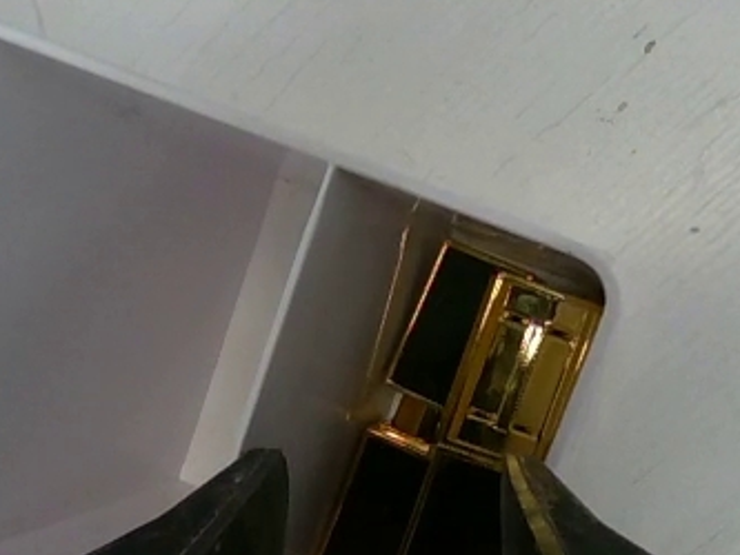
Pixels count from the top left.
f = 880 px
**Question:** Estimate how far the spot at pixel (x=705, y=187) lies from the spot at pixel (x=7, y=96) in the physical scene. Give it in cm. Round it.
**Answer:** 15

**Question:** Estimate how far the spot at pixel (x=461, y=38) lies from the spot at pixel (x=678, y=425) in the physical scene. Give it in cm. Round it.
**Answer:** 11

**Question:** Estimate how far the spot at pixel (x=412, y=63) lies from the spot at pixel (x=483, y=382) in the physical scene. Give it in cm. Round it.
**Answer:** 9

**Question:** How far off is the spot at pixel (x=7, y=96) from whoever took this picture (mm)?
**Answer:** 139

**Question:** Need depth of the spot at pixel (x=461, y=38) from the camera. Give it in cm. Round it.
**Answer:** 23

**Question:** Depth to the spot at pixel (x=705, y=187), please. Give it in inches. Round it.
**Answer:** 8

